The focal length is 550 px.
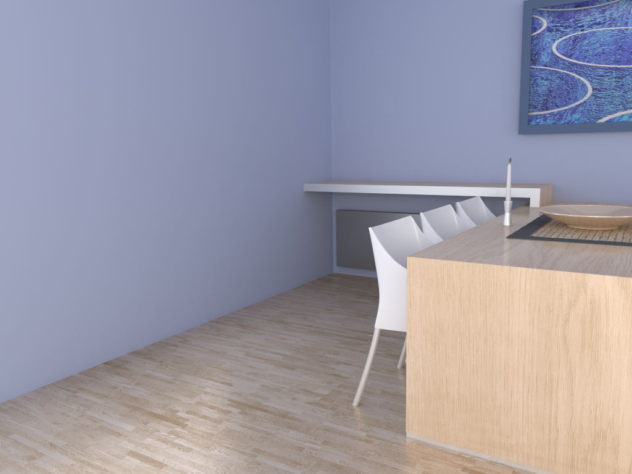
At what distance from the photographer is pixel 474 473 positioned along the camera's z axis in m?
1.89

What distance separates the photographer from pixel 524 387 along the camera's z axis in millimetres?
1866

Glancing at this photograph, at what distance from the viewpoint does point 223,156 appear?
3.65m

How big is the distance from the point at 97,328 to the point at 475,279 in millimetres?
2017

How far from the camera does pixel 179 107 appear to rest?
10.8ft

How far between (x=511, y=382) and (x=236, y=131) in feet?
8.29

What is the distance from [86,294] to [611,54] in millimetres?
3502

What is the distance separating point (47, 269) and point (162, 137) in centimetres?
100

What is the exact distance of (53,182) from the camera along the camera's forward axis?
2.64m

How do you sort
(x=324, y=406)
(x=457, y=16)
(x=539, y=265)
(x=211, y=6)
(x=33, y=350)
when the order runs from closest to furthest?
(x=539, y=265), (x=324, y=406), (x=33, y=350), (x=211, y=6), (x=457, y=16)

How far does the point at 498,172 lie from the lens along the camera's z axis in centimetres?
408

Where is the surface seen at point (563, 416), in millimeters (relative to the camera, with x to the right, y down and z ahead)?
(819, 595, 1810)

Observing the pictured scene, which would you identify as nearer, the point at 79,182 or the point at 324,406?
the point at 324,406

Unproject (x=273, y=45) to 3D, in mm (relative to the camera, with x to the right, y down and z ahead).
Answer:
(-311, -1403, 4021)

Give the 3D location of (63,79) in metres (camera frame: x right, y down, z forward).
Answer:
(-1.22, -0.76, 2.65)

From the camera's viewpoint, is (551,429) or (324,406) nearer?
(551,429)

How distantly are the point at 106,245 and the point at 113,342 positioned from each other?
0.54m

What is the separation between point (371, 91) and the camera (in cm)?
453

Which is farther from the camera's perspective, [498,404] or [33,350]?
[33,350]

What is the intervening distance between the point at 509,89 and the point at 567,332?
8.71 feet

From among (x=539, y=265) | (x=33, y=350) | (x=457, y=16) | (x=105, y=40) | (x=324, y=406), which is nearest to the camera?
(x=539, y=265)

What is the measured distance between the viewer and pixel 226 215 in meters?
3.71

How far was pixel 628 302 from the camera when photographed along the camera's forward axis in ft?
5.44
